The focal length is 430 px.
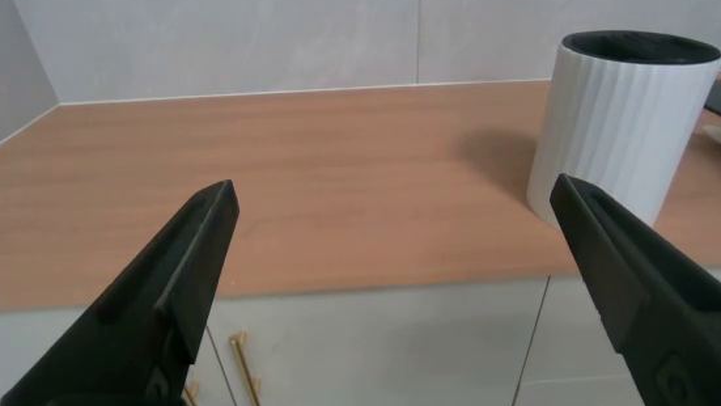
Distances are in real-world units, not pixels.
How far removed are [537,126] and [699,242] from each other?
1.091 ft

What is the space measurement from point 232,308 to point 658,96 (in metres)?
0.460

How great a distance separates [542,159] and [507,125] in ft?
0.909

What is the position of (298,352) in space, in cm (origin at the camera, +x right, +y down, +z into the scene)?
(-7.4, 18.2, 51.3)

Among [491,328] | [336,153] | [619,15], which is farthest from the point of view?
[619,15]

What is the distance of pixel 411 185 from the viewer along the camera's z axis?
1.910ft

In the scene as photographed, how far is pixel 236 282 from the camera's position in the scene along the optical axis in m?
0.440

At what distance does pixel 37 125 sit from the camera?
2.694 ft

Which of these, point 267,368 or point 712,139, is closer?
point 267,368

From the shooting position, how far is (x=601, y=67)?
382mm

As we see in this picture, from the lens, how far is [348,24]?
862 mm

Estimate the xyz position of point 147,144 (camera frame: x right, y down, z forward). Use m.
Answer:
(-0.364, -0.100, 0.731)

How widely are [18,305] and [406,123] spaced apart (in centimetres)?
59.4

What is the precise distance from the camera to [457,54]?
0.906 meters

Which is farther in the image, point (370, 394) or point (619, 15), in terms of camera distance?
point (619, 15)

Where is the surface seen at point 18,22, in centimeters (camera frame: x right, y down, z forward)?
(-63.1, -33.3, 79.3)

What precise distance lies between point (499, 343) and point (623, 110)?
0.304 metres

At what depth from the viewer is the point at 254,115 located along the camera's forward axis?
0.815m

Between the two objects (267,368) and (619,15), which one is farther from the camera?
(619,15)

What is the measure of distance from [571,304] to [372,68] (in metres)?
0.628

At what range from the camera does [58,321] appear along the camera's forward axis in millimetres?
453

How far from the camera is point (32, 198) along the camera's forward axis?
599mm

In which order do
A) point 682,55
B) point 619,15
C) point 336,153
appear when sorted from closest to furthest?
point 682,55, point 336,153, point 619,15
